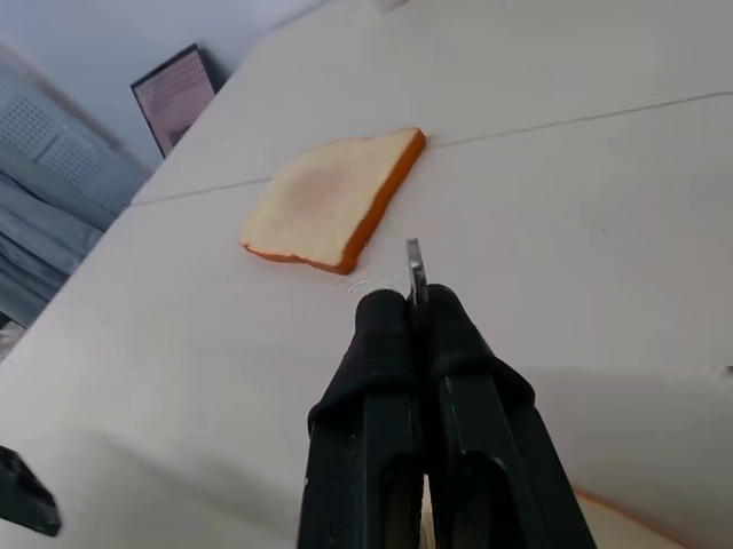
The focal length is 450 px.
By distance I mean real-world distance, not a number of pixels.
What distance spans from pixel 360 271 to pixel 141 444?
0.17 metres

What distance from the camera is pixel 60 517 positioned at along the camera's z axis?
0.13 meters

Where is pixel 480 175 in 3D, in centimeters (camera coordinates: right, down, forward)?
(6.2, -5.3, 23.8)

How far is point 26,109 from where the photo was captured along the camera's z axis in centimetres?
113.0

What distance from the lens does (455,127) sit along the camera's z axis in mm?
278

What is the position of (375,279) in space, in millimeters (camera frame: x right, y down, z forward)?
(7, 2, 237)

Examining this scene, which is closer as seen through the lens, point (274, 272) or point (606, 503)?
point (606, 503)

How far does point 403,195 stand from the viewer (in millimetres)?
266

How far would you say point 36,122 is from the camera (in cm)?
114.4

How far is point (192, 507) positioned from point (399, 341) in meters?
0.19

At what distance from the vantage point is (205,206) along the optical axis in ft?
1.44

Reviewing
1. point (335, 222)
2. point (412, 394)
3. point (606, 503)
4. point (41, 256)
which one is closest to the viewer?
point (412, 394)

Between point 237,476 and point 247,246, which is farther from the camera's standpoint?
point 247,246

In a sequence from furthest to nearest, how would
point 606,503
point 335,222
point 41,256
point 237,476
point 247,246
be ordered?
point 41,256 → point 247,246 → point 335,222 → point 237,476 → point 606,503

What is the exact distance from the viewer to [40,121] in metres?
1.15

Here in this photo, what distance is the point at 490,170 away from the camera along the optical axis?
23.5 centimetres

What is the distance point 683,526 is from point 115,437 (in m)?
0.30

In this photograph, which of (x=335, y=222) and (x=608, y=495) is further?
(x=335, y=222)

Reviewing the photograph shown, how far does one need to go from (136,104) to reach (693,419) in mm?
1173

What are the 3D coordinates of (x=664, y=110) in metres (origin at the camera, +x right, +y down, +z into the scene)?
(0.131, -0.072, 0.195)

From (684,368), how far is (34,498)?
195mm

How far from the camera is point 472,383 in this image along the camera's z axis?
0.06 m

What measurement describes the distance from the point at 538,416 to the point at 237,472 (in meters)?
0.18
